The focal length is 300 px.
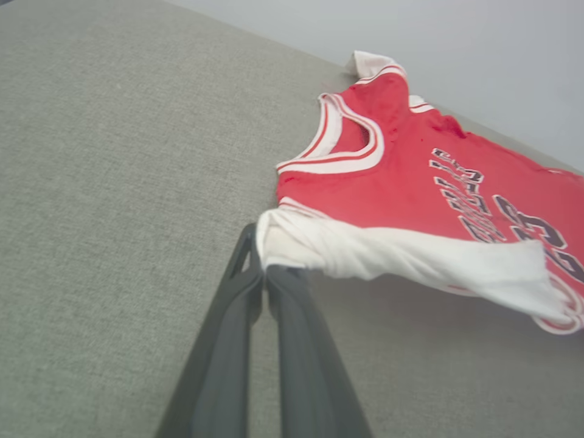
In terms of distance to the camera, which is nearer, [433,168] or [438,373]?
[438,373]

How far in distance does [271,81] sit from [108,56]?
0.17m

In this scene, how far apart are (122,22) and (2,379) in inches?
14.89

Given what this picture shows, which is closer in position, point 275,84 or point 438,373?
point 438,373

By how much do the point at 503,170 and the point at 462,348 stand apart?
0.843 feet

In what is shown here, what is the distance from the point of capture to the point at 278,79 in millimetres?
352

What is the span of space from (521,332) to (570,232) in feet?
0.56

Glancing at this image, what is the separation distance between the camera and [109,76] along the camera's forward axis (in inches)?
10.51

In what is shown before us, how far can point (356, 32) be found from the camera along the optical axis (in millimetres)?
586

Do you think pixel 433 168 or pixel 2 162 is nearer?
pixel 2 162

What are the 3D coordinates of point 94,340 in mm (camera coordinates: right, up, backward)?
(-105, -65, -154)

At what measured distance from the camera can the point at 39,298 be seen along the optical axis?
0.16 meters

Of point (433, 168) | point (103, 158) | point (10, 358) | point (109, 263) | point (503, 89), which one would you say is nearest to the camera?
point (10, 358)

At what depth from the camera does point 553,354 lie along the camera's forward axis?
25.8cm

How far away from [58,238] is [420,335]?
255mm

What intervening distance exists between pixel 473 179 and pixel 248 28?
0.52 m

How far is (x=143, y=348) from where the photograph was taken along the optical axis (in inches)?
6.30

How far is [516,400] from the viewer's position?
0.750ft

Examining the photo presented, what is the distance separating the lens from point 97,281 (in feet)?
0.56

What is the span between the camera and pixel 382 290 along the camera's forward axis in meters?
0.23

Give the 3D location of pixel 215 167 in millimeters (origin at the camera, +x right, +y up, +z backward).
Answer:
(-63, 42, -241)

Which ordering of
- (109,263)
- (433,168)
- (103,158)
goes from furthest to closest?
1. (433,168)
2. (103,158)
3. (109,263)

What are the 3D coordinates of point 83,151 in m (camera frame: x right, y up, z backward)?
(-0.156, 0.050, -0.213)
